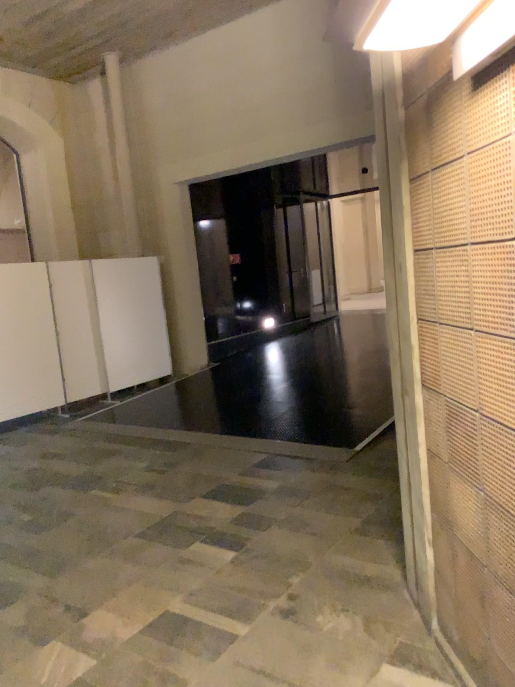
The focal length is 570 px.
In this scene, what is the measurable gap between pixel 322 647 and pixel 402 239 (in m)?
1.68

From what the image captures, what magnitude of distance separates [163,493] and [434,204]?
10.2ft

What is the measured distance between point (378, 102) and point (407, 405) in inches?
47.0

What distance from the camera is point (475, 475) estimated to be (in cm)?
177

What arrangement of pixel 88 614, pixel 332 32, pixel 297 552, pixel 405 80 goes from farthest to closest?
pixel 297 552, pixel 88 614, pixel 405 80, pixel 332 32

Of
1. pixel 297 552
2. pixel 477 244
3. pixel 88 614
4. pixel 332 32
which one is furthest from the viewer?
pixel 297 552

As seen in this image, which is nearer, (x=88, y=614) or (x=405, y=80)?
(x=405, y=80)

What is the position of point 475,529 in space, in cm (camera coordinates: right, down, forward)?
(69, 60, 181)

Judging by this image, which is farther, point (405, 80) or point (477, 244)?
point (405, 80)

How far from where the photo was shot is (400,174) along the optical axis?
2.14 m

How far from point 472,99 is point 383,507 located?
2686mm

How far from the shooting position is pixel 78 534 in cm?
363

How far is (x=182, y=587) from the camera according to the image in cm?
288

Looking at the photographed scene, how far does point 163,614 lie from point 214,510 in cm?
116

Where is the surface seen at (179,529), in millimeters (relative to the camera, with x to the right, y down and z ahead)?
(-495, 1175, 3566)

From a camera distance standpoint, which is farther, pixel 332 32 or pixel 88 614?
pixel 88 614

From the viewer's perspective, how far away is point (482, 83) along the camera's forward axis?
4.80ft

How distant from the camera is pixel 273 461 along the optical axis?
184 inches

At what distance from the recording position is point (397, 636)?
234cm

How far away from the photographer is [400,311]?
7.41ft

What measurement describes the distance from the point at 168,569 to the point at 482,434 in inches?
80.4

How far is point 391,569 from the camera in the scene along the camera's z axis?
285cm

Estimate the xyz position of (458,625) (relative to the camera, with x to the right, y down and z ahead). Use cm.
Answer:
(72, 102, 204)
